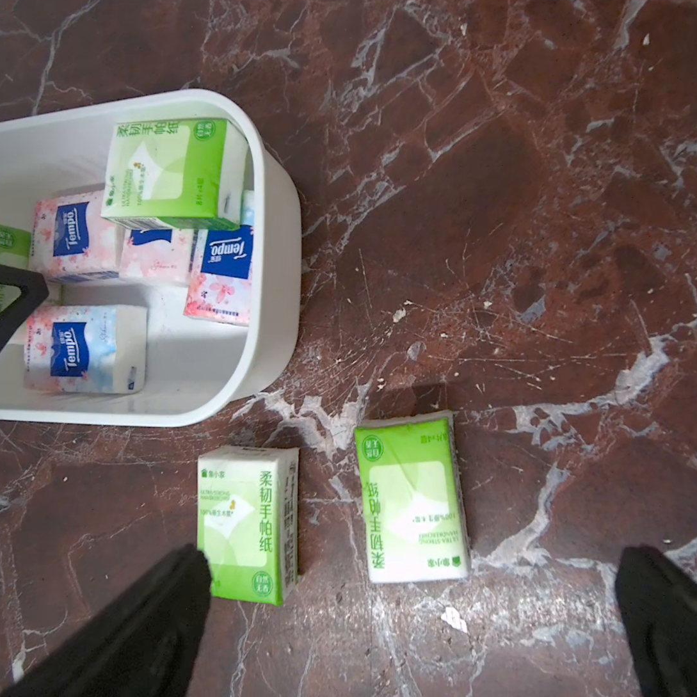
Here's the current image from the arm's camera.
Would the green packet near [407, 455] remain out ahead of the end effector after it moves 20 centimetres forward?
no

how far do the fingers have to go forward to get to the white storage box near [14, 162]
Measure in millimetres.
That'd be 236 millimetres.

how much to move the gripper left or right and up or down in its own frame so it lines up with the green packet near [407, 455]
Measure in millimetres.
To line the gripper up with the green packet near [407, 455] in its own frame, it should move 4 millimetres left and 70 millimetres down.

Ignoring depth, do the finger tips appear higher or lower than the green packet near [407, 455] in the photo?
The finger tips are lower in the photo.

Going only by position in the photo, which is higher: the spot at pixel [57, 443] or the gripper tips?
The spot at pixel [57, 443] is higher in the photo.

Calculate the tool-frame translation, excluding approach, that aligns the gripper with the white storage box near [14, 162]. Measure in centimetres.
Move the gripper 26.9 centimetres left and 4.5 centimetres up.

